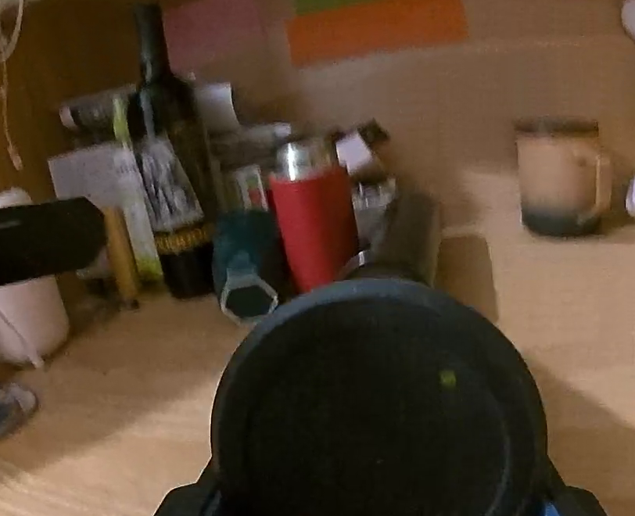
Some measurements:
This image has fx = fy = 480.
* **foreground pick, the spot at pixel [279, 277] vs the spot at pixel [252, 359]:** the spot at pixel [252, 359]
* **the spot at pixel [220, 71] or the spot at pixel [148, 190] nearer camera:** the spot at pixel [148, 190]
* **the spot at pixel [572, 291] depth estimate:** 33.8 centimetres
* **distance from camera to the spot at pixel [34, 499]:** 21.5 centimetres
